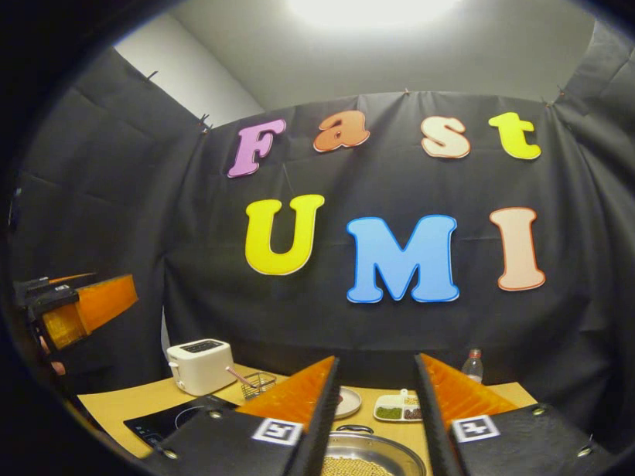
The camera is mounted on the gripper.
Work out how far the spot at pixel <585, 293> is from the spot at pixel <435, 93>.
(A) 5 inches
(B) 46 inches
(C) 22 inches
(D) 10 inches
B
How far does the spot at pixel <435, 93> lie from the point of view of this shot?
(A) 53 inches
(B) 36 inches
B
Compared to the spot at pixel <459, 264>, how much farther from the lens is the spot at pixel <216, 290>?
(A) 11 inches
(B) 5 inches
A
